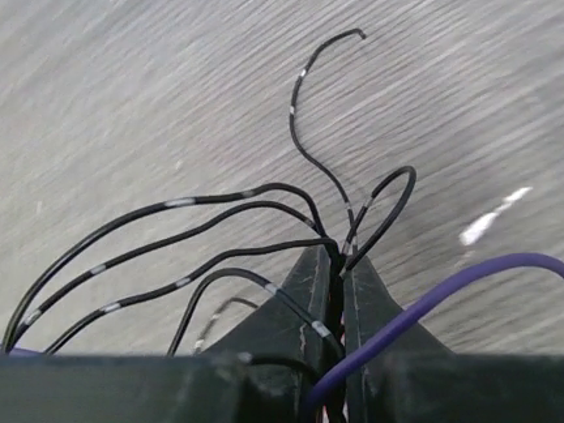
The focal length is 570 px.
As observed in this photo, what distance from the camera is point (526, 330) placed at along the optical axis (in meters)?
0.162

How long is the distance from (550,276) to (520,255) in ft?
0.034

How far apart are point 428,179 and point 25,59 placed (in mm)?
176

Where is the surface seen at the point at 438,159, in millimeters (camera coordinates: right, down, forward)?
(49, -16, 172)

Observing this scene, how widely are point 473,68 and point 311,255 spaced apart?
78mm

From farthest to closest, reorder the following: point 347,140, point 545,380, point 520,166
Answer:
point 347,140, point 520,166, point 545,380

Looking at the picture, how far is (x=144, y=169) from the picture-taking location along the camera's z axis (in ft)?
0.725

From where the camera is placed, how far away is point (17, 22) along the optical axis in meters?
0.247

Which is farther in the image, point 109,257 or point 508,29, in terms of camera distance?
point 109,257

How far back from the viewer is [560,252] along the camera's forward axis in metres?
0.157

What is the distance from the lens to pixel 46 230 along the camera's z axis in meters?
0.244

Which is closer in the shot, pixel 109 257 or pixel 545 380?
pixel 545 380

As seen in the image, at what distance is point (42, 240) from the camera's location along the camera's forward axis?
0.245 metres

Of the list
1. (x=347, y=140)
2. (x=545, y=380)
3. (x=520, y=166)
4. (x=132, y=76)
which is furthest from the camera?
(x=132, y=76)

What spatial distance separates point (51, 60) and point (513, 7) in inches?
7.09

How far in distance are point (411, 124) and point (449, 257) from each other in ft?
0.143

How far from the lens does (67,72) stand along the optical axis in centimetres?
23.6

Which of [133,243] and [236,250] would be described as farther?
[133,243]

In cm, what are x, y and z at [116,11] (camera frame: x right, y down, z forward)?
(-6.3, -7.7, 22.4)

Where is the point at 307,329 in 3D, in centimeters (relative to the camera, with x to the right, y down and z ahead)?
(0.4, 1.9, 9.3)

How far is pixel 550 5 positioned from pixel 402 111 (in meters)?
0.053

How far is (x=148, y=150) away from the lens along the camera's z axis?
0.220 metres

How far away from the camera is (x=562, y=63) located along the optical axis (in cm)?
15.5
